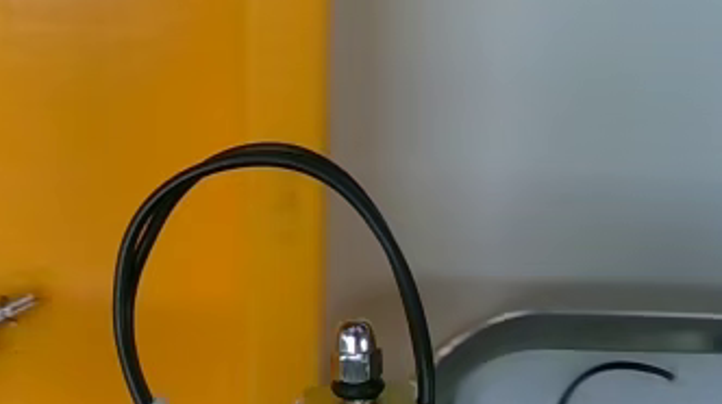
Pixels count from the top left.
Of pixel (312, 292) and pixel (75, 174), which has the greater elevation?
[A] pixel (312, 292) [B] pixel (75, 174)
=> [A] pixel (312, 292)
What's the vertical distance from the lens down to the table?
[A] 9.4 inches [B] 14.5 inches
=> [A] 9.4 inches
